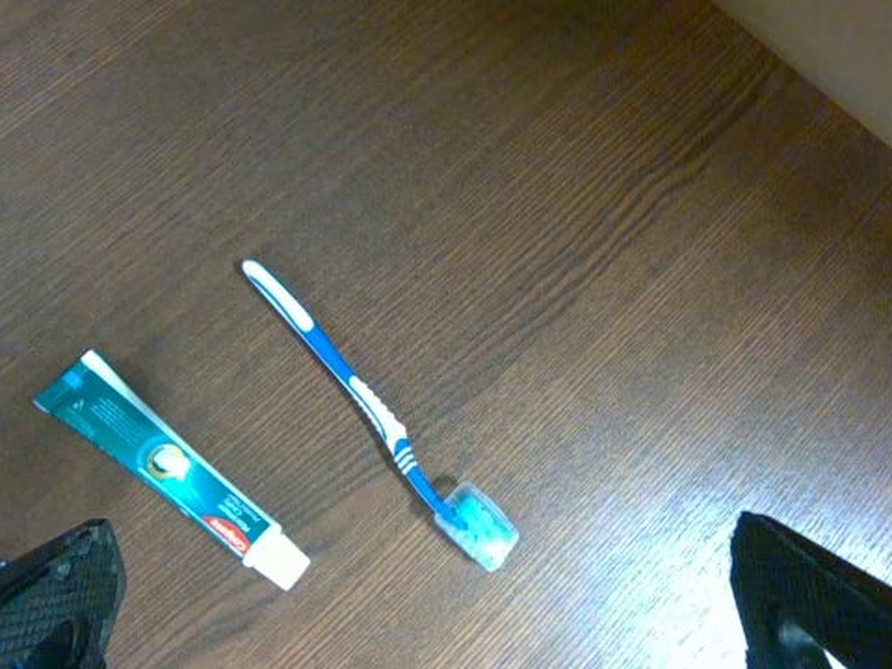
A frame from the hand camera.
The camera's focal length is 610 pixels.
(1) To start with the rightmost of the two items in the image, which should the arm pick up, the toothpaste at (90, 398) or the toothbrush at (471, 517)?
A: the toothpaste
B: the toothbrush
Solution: B
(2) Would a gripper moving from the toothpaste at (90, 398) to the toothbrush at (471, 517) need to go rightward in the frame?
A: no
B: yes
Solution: B
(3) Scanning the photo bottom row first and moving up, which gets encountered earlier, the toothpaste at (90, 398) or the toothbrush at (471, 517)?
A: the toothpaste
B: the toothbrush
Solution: B
